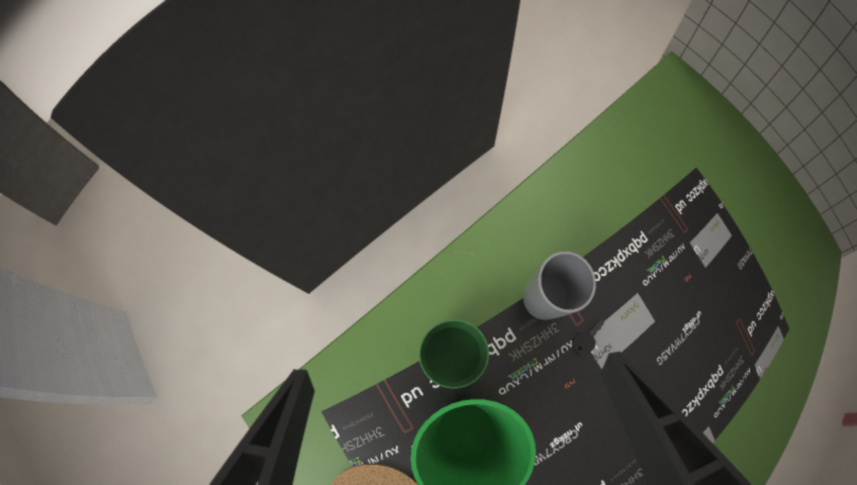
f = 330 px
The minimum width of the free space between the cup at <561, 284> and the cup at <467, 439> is 3 inches.
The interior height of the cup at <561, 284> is 2 inches.
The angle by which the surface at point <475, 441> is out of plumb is 90 degrees.
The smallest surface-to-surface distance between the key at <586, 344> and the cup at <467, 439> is 4 inches.
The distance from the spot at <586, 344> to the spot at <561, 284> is 2 inches.
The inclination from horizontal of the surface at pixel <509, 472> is 82 degrees.
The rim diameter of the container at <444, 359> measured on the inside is 2 inches.
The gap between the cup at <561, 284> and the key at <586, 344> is 1 inch.
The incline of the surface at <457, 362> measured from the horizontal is 0 degrees.
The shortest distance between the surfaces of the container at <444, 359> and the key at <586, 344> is 3 inches.
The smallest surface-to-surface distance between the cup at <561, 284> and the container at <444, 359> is 2 inches.
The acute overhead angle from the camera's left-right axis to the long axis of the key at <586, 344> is 41 degrees.
